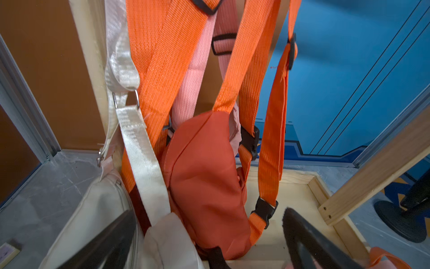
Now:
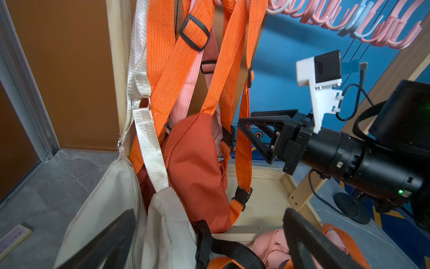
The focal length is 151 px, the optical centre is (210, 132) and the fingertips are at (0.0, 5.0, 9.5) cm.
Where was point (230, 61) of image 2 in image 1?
[258, 29]
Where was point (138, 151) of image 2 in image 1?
[129, 165]
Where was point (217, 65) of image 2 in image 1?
[238, 38]
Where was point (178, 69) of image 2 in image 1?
[178, 45]
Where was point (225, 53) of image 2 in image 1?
[252, 13]
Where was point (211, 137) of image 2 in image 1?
[227, 145]
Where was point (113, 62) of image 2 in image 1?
[81, 39]
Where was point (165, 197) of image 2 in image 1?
[164, 233]
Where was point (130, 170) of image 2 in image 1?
[118, 190]
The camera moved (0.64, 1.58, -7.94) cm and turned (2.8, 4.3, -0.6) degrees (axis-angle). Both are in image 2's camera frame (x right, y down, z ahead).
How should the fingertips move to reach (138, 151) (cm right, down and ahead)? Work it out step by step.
Same point in image 1: (129, 165)
Lens distortion: small
With the camera's turn undone = (129, 165) rotated by (-2.8, -4.3, 0.6) degrees = (112, 174)
Shift in x = 112 - 138 = -26 px
Pixels from centre = 112 - 210 = -98 px
Depth = (focal length * move right - pixels from centre * move ahead) / shift = (151 * 0.64 - (-98) * (-7.94)) / (-26) = (96.64 - 778.12) / (-26) = -681.48 / (-26) = 26.2 cm
Right of the camera ~ -12.5 cm
Down from the camera ~ 3.1 cm
From the fingertips = (right, down, depth) - fingertips = (-12.5, 3.1, 26.2) - (0.0, 5.0, 9.5) = (-12.5, -1.9, 16.7) cm
Is that point where the fingertips would close? no
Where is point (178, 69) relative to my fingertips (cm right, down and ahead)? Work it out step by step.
Same point in image 1: (178, 45)
Lens distortion: small
With the camera's turn undone = (178, 45) rotated by (-2.8, -4.3, 0.6) degrees = (168, 53)
Shift in y = 53 - 69 = -16 px
Pixels from centre = 53 - 132 = -79 px
Depth = (focal length * move down - pixels from centre * move ahead) / shift = (151 * 1.58 - (-79) * (-7.94)) / (-16) = (238.58 - 627.26) / (-16) = -388.68 / (-16) = 24.3 cm
Right of the camera ~ -5.2 cm
Down from the camera ~ -9.4 cm
From the fingertips = (right, down, depth) - fingertips = (-5.2, -9.4, 24.3) - (0.0, 5.0, 9.5) = (-5.2, -14.4, 14.8) cm
Is that point where the fingertips would close? no
